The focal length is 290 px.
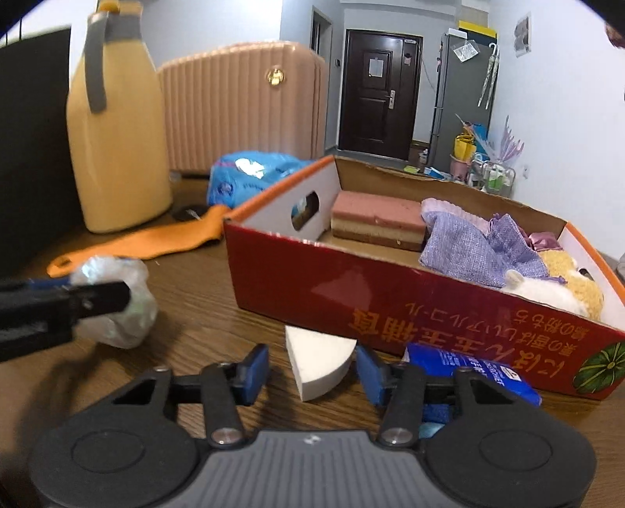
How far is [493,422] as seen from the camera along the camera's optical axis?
5.3 cm

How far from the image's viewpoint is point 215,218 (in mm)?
308

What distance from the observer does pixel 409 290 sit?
0.151 m

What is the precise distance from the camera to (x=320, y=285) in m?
0.173

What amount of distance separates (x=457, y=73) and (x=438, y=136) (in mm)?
706

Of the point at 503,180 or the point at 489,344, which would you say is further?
the point at 503,180

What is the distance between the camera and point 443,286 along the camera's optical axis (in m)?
0.141

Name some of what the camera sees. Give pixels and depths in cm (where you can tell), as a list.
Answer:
- lilac cloth [465, 246]: 23.5 cm
- small blue packet [483, 370]
- red cardboard box [352, 281]: 16.2 cm
- white wedge-shaped sponge [318, 362]: 15.4 cm

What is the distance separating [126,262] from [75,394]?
0.097 m

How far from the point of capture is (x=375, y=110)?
3810 mm

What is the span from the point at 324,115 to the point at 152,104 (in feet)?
0.961

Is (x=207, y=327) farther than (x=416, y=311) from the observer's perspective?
Yes

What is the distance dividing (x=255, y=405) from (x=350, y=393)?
5.5cm

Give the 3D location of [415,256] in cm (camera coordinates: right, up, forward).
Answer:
(10.4, 2.6, 28.5)

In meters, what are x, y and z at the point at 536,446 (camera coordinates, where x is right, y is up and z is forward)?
(0.049, -0.036, 0.041)

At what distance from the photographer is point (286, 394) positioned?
15.8 centimetres

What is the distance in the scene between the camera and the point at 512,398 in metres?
0.062

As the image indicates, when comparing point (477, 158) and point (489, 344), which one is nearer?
point (489, 344)
